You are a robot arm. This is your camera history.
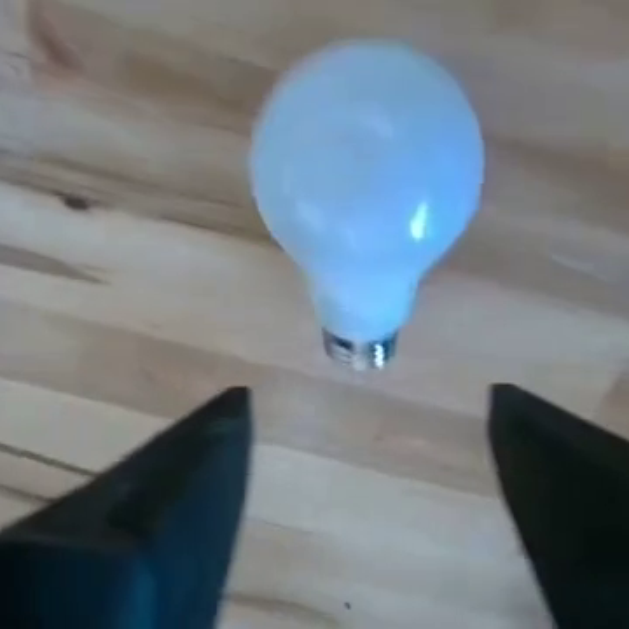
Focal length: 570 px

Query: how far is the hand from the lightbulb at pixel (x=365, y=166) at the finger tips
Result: 0.057 m.
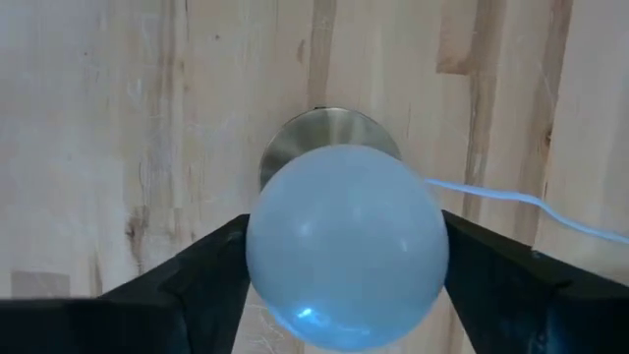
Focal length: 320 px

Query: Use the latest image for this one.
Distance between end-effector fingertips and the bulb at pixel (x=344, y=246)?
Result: 0.027 m.
